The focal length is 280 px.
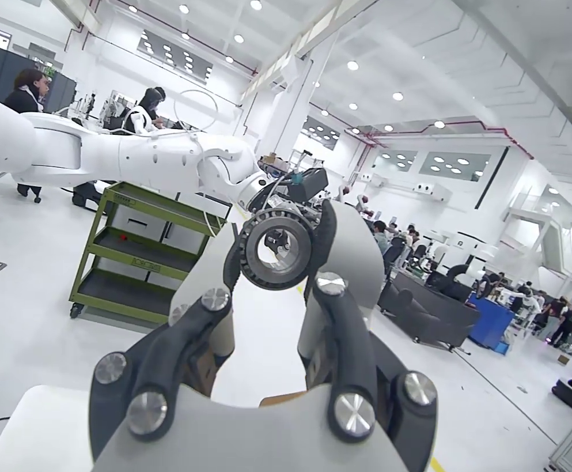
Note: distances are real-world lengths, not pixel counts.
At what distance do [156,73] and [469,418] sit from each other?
7.760 m

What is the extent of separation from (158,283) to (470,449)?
2450 mm

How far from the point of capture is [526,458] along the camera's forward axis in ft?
6.759

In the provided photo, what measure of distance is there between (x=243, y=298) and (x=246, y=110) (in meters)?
5.061

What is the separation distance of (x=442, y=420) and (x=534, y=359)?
3.930 metres

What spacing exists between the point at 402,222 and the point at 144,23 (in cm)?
740.9

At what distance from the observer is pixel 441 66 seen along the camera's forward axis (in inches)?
156.50

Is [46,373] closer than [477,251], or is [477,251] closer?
[46,373]

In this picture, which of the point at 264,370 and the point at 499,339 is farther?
the point at 499,339

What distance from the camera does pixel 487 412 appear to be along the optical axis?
2495mm

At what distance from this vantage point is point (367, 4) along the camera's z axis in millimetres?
3188

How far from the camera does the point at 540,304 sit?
5.218 m

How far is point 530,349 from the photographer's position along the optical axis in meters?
4.860

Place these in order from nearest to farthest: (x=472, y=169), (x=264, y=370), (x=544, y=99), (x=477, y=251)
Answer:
(x=264, y=370)
(x=477, y=251)
(x=544, y=99)
(x=472, y=169)

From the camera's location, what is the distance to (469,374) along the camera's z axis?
123.34 inches

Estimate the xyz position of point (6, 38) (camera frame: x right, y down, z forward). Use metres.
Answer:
(-5.534, -3.909, 4.417)

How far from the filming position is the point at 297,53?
15.006 feet

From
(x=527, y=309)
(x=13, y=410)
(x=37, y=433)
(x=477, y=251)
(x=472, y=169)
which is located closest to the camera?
(x=37, y=433)

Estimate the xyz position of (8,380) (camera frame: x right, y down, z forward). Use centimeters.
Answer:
(-110.3, 58.3, 96.4)

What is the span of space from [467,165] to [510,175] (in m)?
0.831

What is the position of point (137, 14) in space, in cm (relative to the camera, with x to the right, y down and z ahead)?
(-331.7, -497.3, 548.5)

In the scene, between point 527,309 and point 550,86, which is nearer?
point 550,86

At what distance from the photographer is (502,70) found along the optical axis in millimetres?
3550
